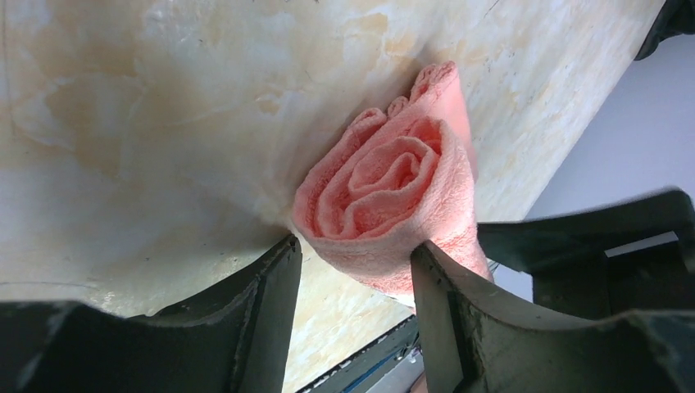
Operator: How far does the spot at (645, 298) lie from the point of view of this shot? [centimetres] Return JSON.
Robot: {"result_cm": 18.1}
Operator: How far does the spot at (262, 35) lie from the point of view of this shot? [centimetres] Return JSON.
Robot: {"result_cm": 8.9}
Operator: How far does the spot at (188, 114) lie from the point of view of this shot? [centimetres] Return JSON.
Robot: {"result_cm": 8.7}
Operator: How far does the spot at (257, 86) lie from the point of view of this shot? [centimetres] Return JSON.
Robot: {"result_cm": 9.7}
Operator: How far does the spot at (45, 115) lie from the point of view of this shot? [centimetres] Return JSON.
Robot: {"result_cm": 6.7}
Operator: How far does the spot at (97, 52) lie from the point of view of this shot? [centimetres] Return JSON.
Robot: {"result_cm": 6.7}
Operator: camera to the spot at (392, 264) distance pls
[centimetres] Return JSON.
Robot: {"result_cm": 13.7}
